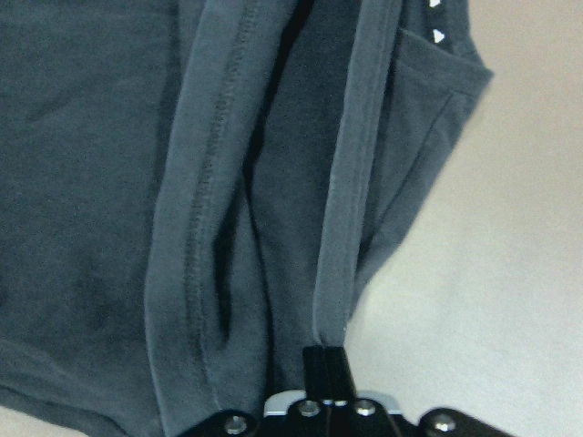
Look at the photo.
What's the camera depth reading for the spot at x=318, y=60?
Answer: 20.1 cm
the depth at the spot at x=347, y=314?
Answer: 16.2 cm
Estimate how far the spot at x=24, y=29 lies from the spot at x=100, y=386 in the physical scene.
Answer: 17.7 cm
How far is the spot at x=139, y=299 away from the spot at x=240, y=114?
Answer: 9.6 cm
So is the spot at x=139, y=299 further from the camera than 11 cm, would you say? True or false?
Answer: true
Depth to the spot at x=24, y=29, please.
Answer: 20.8 cm
Checking: how far is the spot at x=296, y=402 from the spot at x=347, y=314?
Answer: 5.4 cm
depth of the spot at x=296, y=402
Answer: 11.4 cm
